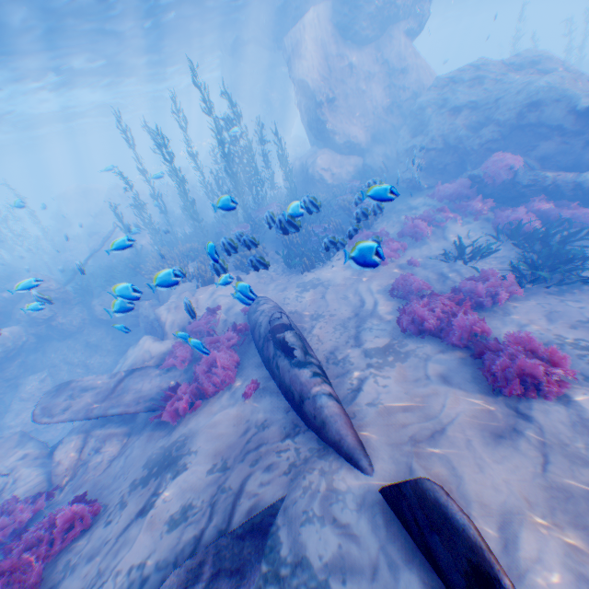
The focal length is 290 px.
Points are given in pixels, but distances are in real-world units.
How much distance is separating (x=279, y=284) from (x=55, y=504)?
911cm

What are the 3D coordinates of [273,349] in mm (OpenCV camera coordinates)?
(-515, 1363, 7328)

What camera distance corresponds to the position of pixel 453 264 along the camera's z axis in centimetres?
1016

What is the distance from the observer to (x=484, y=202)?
1177cm

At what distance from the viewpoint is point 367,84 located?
61.0 ft

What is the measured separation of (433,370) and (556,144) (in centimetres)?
1170

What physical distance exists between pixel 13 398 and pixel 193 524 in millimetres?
15621

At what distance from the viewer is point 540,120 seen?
11.8m

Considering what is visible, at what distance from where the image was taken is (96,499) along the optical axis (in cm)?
578

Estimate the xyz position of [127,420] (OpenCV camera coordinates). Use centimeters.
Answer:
(-486, 366, 857)

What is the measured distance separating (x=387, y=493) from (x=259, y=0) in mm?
27690

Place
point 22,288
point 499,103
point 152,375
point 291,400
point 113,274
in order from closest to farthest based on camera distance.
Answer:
point 291,400 → point 22,288 → point 152,375 → point 499,103 → point 113,274

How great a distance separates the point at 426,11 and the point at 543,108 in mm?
13045

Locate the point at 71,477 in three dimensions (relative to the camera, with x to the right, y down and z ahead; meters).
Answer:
(-5.75, 4.71, 7.59)

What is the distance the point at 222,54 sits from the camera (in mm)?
29625

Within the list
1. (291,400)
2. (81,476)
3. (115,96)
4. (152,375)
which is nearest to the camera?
(291,400)

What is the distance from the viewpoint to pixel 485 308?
7.75m

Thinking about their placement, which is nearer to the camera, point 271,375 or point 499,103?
point 271,375

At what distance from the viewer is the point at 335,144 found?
18594 mm

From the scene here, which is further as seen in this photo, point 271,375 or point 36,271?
point 36,271

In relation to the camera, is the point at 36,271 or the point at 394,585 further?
the point at 36,271

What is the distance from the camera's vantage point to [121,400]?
7777mm

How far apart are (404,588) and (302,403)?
309 centimetres
